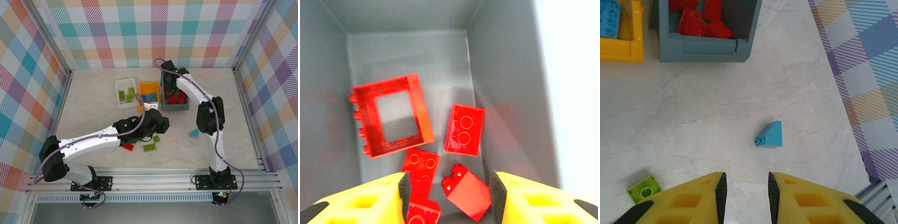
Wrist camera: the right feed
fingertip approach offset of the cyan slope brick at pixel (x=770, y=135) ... 0.21 m
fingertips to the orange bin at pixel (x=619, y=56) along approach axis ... 0.18 m
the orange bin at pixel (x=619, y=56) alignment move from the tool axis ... left 0.17 m, up 0.04 m
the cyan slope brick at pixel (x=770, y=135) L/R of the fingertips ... right
